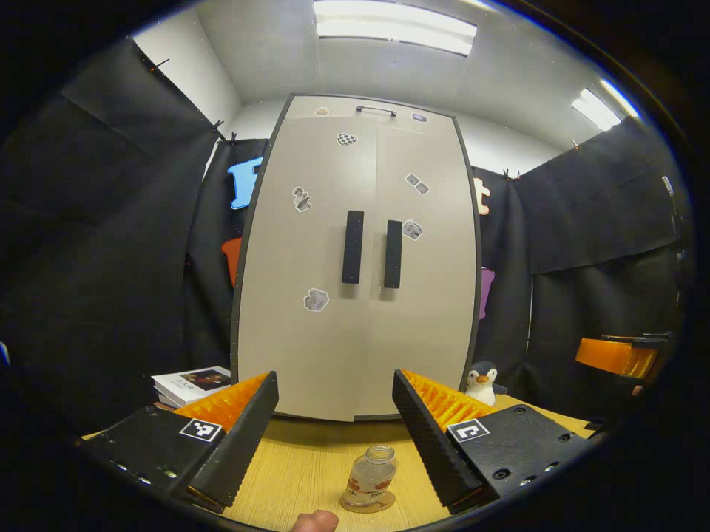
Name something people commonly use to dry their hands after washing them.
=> A towel
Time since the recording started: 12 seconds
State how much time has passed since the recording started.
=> 12 seconds have passed since the recording started.
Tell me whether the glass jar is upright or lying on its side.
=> Upright
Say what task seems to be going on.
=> The gripper seems to be set up to handle the glass jar or open the cabinet.
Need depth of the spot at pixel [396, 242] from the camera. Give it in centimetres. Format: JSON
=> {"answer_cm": 28}
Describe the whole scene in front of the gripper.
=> A pale two-door cabinet with dark handles and several stickers stands on a light wooden table, with black curtains and colourful letter shapes behind it. A glass jar sits in front of it, with a stack of books or papers to the left and a penguin toy to the right. The gripper's black and orange jaws reach in from both sides, and a fingertip shows at the bottom edge.
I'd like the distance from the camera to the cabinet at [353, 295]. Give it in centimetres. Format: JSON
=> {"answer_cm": 25}
